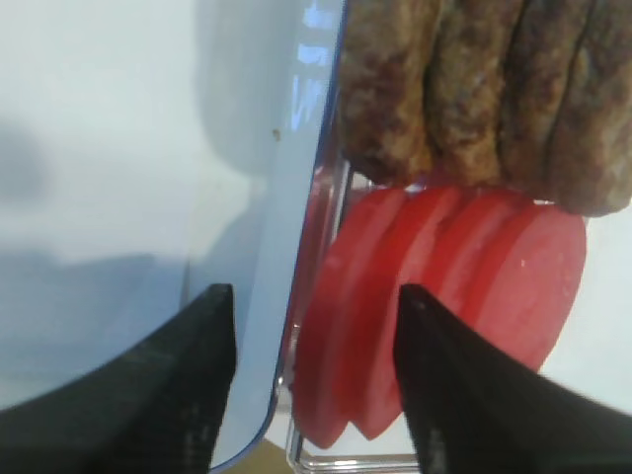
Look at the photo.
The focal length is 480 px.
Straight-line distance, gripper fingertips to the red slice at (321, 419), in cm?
About 3.8 centimeters.
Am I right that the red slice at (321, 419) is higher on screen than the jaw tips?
No.
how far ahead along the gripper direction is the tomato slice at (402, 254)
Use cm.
About 1.9 centimeters.
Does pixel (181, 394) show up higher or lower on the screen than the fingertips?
Lower.
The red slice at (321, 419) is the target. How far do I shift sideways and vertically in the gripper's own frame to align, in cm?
Right by 0.1 centimeters, down by 3.8 centimeters.
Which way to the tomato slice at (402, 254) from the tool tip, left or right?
Right.
